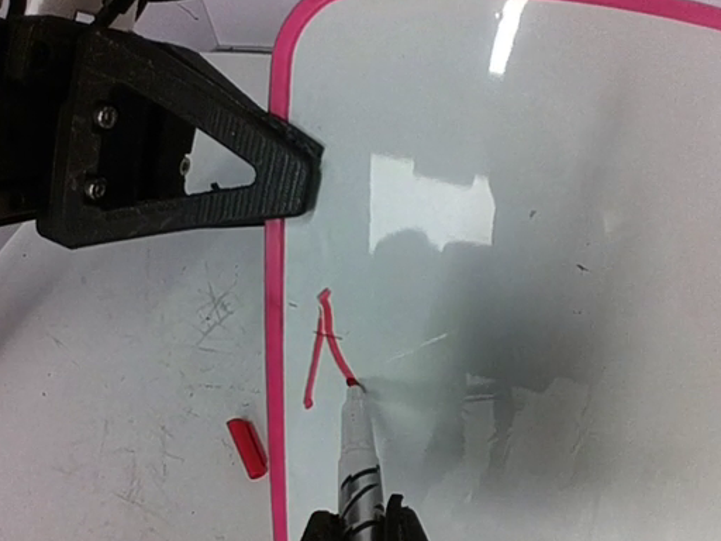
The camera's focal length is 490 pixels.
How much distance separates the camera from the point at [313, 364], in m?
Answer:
It's 0.135m away.
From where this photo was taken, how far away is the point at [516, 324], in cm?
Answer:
The camera is 11.6cm from the point at [516, 324].
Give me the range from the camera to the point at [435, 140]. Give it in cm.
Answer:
Roughly 11.0cm.
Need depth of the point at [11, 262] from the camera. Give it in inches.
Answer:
That's 18.1in.
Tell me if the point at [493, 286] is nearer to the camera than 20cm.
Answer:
Yes.
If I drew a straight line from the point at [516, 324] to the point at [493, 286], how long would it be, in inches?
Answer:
Around 0.4in, point to point.
